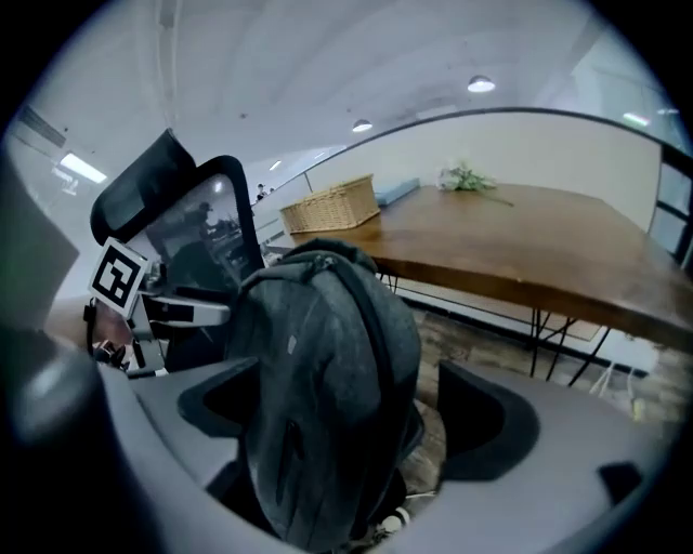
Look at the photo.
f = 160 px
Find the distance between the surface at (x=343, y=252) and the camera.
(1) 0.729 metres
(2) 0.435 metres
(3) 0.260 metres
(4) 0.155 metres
4
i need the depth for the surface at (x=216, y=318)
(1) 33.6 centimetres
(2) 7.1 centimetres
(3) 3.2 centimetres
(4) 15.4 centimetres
4
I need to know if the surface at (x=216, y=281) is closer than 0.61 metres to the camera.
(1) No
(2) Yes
2
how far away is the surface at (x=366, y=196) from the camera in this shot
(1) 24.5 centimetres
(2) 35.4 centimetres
2
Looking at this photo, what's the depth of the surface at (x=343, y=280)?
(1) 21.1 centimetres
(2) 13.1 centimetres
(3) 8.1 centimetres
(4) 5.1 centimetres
2
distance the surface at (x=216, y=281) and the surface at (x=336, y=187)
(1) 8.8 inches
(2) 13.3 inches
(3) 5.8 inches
2
